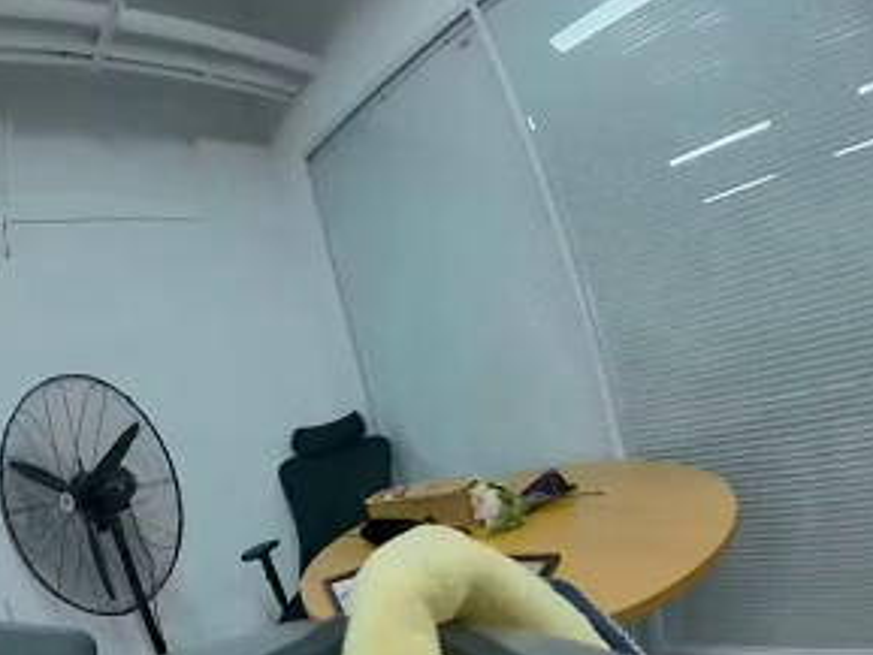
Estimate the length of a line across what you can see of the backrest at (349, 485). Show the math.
Physical span ≈ 45.2 cm
Edge pixels: (287, 500), (390, 476)
Apparent span = √((390 - 287)² + (500 - 476)²) = 106 px
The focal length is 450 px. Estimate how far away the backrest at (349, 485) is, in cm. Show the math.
Depth = focal length · physical span / apparent span = 450 · 45.2 / 106 = 191.9 cm
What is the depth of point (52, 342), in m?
1.420
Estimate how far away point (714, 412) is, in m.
1.062
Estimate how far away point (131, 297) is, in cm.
162.5
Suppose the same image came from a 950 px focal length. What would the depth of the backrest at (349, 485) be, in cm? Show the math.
Depth = focal length · physical span / apparent span = 950 · 45.2 / 106 = 405.1 cm
